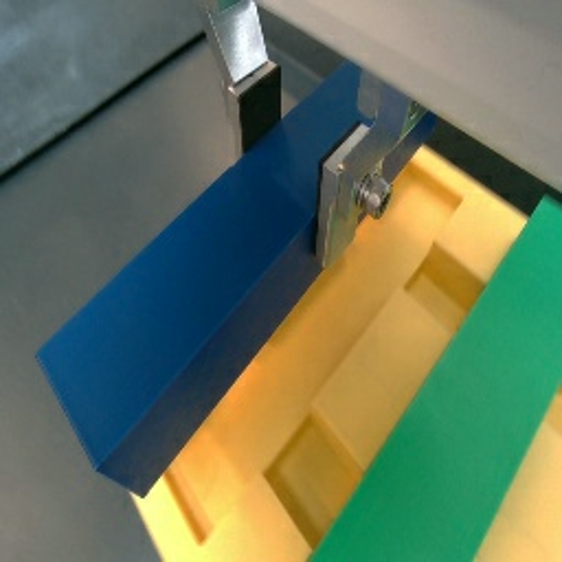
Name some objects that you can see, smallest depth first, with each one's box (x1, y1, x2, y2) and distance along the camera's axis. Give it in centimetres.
1. green rectangular block: [312, 200, 562, 562]; 12.1 cm
2. yellow plastic tray: [136, 149, 562, 562]; 17.1 cm

